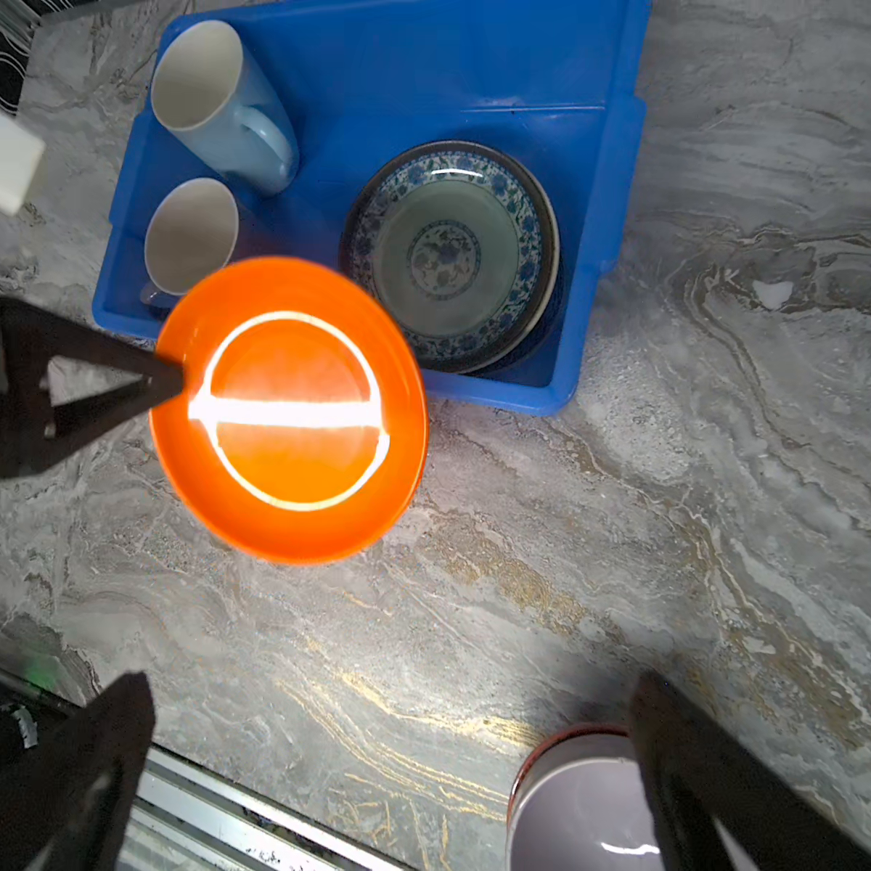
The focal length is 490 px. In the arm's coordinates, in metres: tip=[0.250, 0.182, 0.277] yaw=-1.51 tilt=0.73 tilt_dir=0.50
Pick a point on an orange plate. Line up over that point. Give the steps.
Orange plate: at (290, 443)
Where the gripper would land: (518, 567)
Error right in the image ≈ -0.105 m
Error up in the image ≈ 0.071 m
Image right, in the arm's axes = (cos(yaw), sin(yaw)) = (cos(-1.51), sin(-1.51)) = (0.061, -0.998)
Image up, in the arm's axes = (-sin(yaw), cos(yaw)) = (0.998, 0.061)
Move = error right * image right + error up * image up = -0.105 * (0.061, -0.998) + 0.071 * (0.998, 0.061) = (0.064, 0.109) m
Goal = tip + move = (0.250, 0.182) + (0.064, 0.109) = (0.314, 0.291) m
Distance to move = sqrt(0.064^2 + 0.109^2) = 0.126 m
Lined up to begin with (within 0.02 m)? 0.126 >= 0.02, so no
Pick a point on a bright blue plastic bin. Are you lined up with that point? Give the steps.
Bright blue plastic bin: at (387, 74)
Where the gripper would land: (518, 567)
Error right in the image ≈ -0.078 m
Error up in the image ≈ 0.354 m
Image right, in the arm's axes = (cos(yaw), sin(yaw)) = (cos(-1.51), sin(-1.51)) = (0.061, -0.998)
Image up, in the arm's axes = (-sin(yaw), cos(yaw)) = (0.998, 0.061)
Move = error right * image right + error up * image up = -0.078 * (0.061, -0.998) + 0.354 * (0.998, 0.061) = (0.349, 0.099) m
Goal = tip + move = (0.250, 0.182) + (0.349, 0.099) = (0.599, 0.281) m
Distance to move = sqrt(0.349^2 + 0.099^2) = 0.363 m
Lined up (within 0.02 m)? 0.363 >= 0.02, so no
